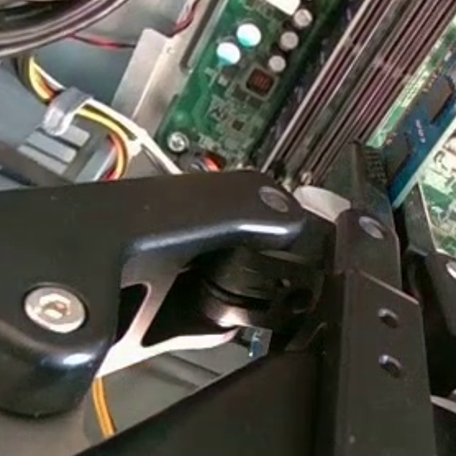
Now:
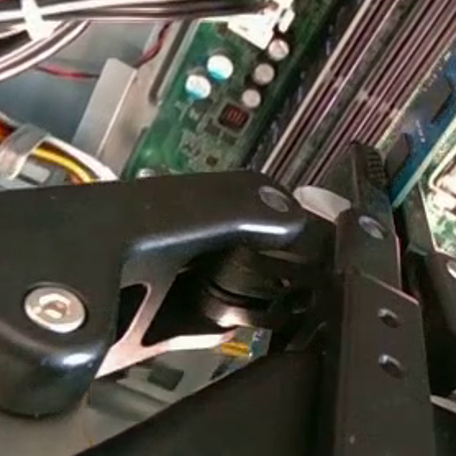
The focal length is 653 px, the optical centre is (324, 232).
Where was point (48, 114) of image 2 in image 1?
[89, 79]
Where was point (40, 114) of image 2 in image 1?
[83, 79]
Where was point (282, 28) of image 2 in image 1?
out of view
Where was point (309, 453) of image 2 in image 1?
on the gripper
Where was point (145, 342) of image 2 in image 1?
on the gripper
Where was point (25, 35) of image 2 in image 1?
out of view
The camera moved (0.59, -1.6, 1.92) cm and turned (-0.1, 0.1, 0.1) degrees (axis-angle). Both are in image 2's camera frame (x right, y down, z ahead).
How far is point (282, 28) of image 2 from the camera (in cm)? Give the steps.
In image 1: out of view, so can't triangulate
Depth by eye ≈ 18.0 cm
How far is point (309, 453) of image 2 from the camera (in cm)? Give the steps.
In image 1: it moves with the camera, so can't triangulate
Depth by eye ≈ 7.6 cm
